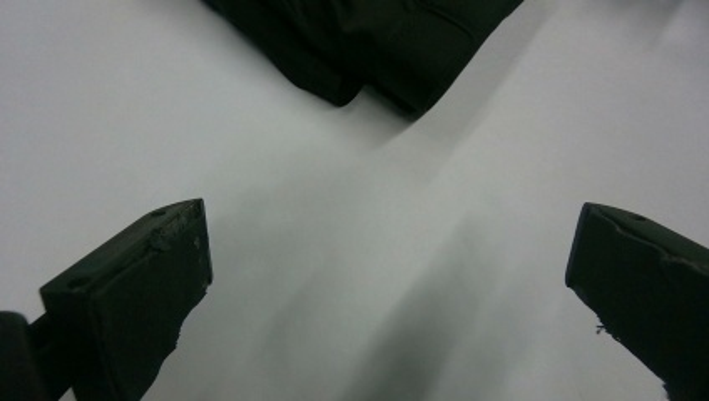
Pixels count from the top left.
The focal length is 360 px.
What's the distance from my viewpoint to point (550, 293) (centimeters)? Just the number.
13.8
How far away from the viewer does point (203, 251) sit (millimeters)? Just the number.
89
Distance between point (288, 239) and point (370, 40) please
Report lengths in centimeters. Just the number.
8.5
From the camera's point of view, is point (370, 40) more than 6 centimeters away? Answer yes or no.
yes
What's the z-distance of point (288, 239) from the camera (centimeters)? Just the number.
13.7
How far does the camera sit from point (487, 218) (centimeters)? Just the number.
15.0
